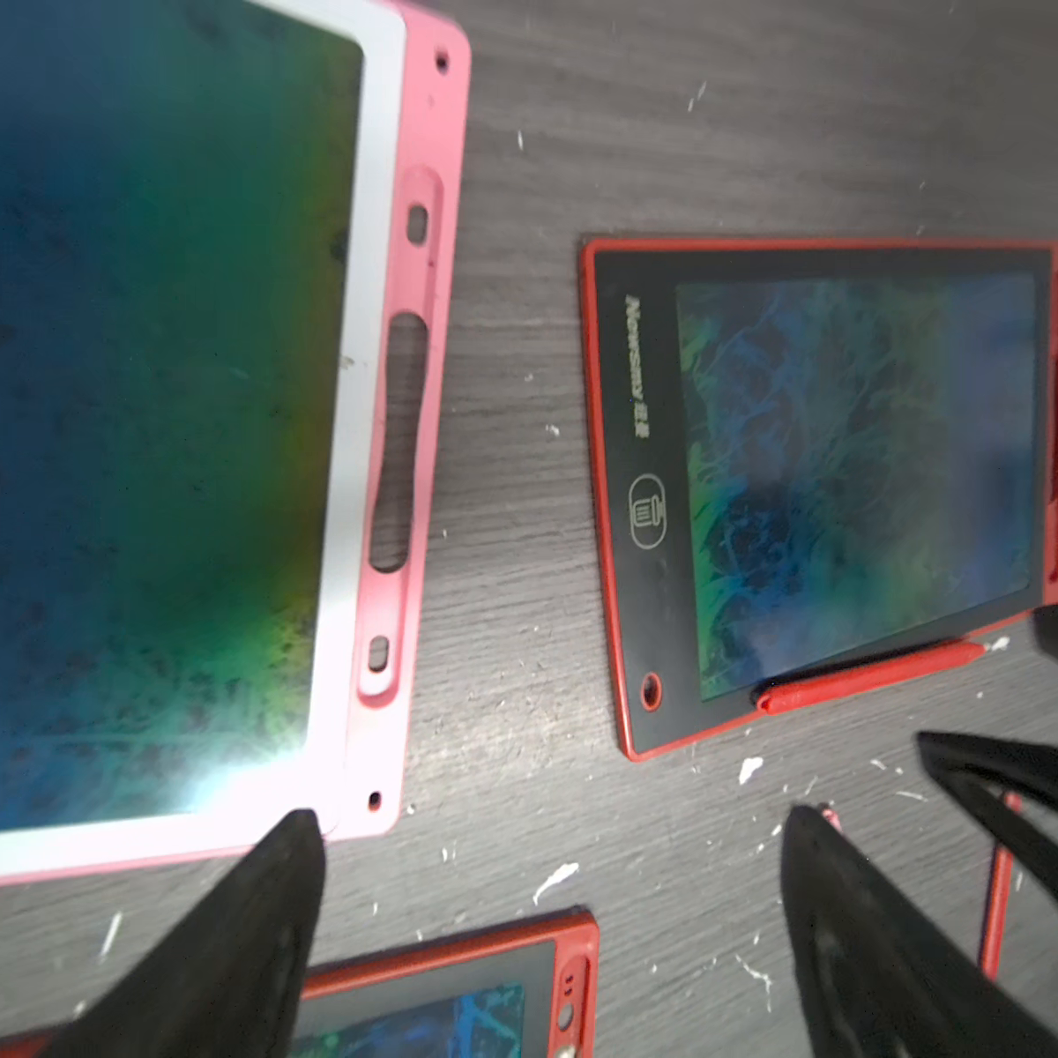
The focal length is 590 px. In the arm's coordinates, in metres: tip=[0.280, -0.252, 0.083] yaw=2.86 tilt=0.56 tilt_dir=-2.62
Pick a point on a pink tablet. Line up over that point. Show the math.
Pink tablet: at (45, 629)
Where the gripper would land: (430, 698)
Error right in the picture ≈ -0.082 m
Error up in the picture ≈ 0.026 m
Picture right, in the arm's axes = (cos(yaw), sin(yaw)) = (cos(2.86), sin(2.86)) = (-0.961, 0.278)
Picture up, in the arm's axes = (-sin(yaw), cos(yaw)) = (-0.278, -0.961)
Move = error right × picture right + error up × picture up = -0.082 × (-0.961, 0.278) + 0.026 × (-0.278, -0.961) = (0.072, -0.048) m
New position = tip + move = (0.280, -0.252) + (0.072, -0.048) = (0.352, -0.300) m
Distance to move = √(0.072² + (-0.048)²) = 0.087 m
Lined up before moving (within 0.02 m)? 0.087 ≥ 0.02, so no
